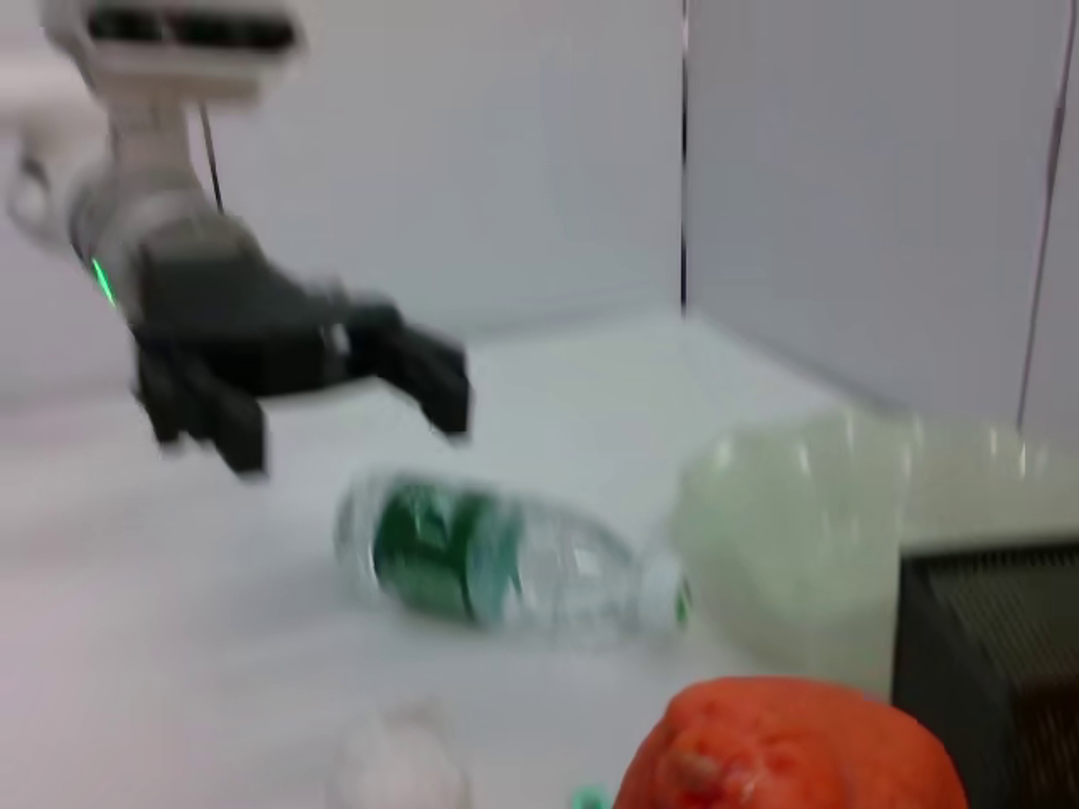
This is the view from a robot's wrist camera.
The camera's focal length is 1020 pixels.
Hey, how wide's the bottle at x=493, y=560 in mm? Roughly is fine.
61
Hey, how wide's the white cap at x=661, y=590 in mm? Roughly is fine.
21
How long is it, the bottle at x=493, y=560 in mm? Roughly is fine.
176
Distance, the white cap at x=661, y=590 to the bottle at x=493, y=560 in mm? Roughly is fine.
78
